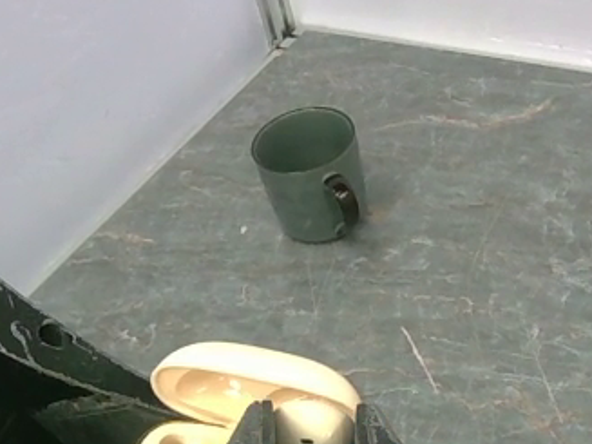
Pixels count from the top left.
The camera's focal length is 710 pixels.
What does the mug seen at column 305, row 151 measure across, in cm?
8
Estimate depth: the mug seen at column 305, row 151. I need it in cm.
63
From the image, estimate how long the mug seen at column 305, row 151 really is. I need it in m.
0.12
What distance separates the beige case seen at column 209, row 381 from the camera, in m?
0.17
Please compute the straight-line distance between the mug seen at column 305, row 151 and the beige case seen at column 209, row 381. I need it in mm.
489
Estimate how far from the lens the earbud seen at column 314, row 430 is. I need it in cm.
16
